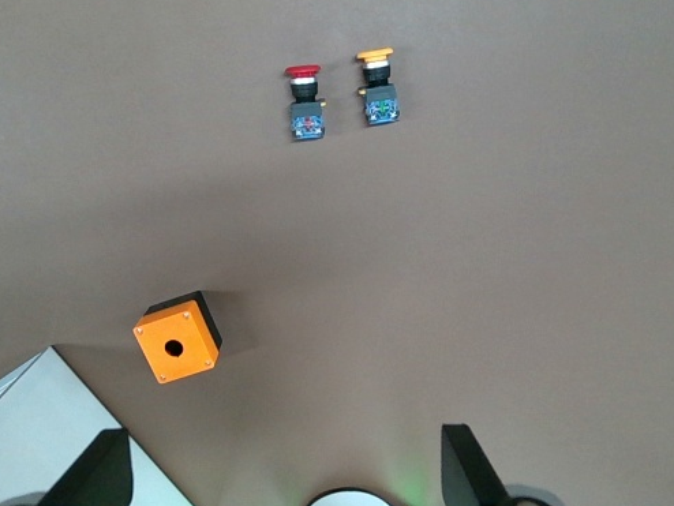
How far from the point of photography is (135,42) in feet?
1.83

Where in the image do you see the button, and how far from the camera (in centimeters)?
[303,101], 56.9 centimeters

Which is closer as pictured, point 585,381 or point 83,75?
point 83,75

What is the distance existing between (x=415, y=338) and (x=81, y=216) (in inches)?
17.20

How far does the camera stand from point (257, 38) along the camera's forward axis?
0.56 meters

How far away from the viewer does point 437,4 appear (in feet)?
1.84

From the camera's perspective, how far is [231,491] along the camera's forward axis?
2.438 feet

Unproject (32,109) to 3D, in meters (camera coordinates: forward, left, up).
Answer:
(0.575, 0.342, 0.161)

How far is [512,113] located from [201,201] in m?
0.37

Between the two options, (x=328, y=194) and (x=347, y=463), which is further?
(x=347, y=463)

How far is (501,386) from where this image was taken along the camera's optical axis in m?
0.71

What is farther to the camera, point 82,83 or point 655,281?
point 655,281

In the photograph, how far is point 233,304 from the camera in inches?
25.84

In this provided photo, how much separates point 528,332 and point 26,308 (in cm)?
63.6

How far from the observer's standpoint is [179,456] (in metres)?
0.72

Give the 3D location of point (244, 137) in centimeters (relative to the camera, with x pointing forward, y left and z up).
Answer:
(59.5, 10.5, 13.2)

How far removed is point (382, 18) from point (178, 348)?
0.44 m

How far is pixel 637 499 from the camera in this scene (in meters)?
0.77
